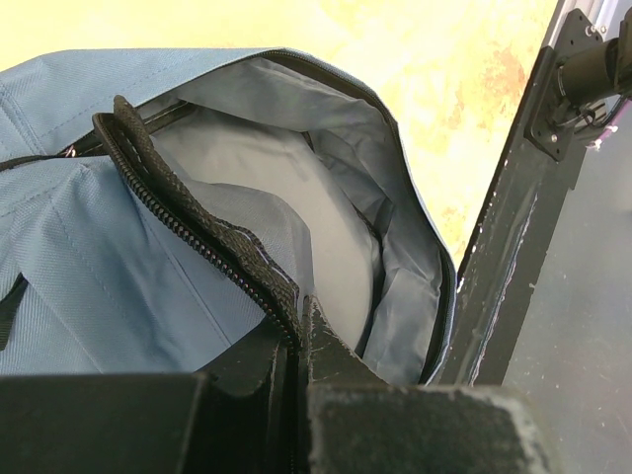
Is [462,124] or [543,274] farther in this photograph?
[543,274]

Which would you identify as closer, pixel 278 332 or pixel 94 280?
pixel 278 332

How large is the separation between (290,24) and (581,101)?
373 millimetres

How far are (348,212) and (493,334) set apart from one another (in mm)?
242

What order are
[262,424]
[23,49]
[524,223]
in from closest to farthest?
[262,424]
[23,49]
[524,223]

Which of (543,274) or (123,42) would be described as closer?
(123,42)

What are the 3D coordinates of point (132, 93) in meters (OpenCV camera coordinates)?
(-0.105, -0.081, 0.211)

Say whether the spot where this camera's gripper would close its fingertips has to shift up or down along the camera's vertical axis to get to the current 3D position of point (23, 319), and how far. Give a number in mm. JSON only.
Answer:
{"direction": "down", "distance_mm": 20}

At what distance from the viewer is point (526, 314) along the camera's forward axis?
1.525 ft

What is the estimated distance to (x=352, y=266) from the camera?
334 mm

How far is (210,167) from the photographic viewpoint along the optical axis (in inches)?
11.57

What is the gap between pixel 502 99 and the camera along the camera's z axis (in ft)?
1.490

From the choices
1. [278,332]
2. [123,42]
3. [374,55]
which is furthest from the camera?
[374,55]

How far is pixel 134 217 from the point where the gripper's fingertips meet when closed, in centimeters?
12.0

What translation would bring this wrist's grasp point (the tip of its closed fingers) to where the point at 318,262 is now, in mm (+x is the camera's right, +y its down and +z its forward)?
(5, -6, 178)

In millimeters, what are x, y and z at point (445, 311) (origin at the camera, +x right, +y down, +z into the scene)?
(94, 54, 291)

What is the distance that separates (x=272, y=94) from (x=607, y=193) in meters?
0.522

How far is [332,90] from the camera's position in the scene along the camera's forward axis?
25.8cm

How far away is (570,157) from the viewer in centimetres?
50.2

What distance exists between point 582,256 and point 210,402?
0.597 m

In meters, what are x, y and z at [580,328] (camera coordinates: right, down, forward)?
(0.347, 0.118, 0.512)

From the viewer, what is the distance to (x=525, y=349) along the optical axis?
0.465 metres

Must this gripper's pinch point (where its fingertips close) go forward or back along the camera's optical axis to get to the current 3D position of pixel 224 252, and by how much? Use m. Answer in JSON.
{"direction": "back", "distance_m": 0.044}

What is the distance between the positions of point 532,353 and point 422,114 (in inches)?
12.60

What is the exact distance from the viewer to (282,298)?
0.110 m

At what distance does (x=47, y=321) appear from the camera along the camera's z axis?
0.215 metres
